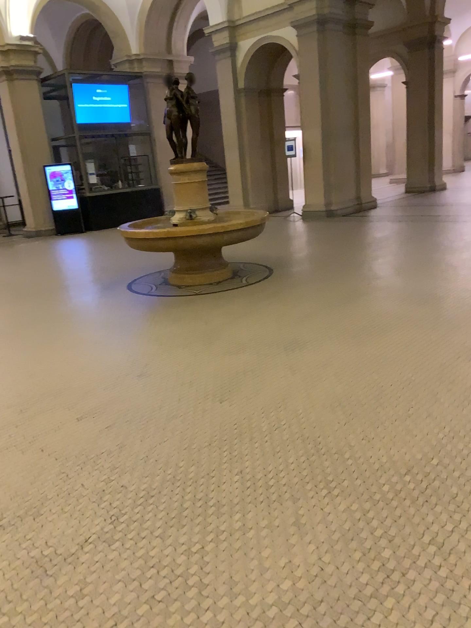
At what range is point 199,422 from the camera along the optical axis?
3.07 m

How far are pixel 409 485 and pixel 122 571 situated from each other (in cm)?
126

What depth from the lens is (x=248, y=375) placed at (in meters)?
3.68

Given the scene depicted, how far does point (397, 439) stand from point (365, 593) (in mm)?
1027

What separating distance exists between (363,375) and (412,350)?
22.3 inches

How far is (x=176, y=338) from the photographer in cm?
459

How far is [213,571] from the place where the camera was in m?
1.93

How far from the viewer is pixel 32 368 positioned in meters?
4.23

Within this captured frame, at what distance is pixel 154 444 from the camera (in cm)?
287

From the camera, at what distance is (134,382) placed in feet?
12.3

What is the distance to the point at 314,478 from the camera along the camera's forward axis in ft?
7.94

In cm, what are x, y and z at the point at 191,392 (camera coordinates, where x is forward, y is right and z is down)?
(349, -29, 57)

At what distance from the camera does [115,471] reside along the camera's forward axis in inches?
104

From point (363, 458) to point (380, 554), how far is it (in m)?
0.63

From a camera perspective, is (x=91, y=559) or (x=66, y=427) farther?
(x=66, y=427)

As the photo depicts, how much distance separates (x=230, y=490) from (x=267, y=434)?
53 cm

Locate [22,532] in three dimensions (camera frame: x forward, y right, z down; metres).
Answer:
(2.26, -0.92, 0.98)

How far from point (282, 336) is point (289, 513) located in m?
2.31

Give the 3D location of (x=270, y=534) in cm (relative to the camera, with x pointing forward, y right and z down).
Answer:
(208, 14, 91)
